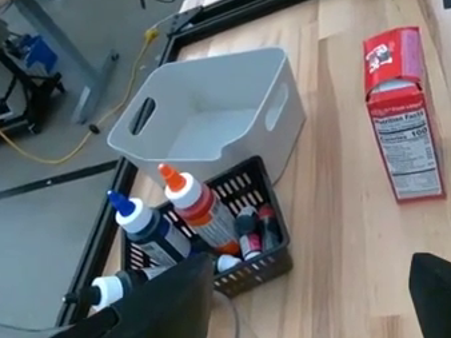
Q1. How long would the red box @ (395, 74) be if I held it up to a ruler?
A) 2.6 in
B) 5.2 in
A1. B)

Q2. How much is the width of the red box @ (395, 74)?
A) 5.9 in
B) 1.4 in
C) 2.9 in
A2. B)

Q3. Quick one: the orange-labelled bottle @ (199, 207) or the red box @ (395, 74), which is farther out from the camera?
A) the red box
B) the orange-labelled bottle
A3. B)

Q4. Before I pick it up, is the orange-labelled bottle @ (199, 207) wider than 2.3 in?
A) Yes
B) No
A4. B)

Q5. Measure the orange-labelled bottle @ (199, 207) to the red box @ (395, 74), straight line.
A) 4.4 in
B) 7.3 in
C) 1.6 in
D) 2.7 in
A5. B)

